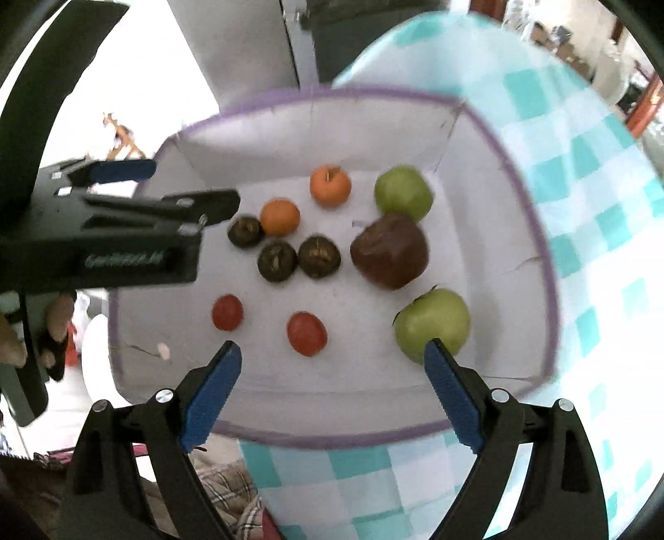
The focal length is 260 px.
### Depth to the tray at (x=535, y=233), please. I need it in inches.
5 inches

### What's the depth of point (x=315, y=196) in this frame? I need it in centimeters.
25 centimeters

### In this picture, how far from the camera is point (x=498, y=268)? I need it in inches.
7 inches

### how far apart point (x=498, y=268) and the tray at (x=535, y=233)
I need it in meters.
0.05 meters

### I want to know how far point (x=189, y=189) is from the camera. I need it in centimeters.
25 centimeters

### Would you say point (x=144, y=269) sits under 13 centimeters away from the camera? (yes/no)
yes

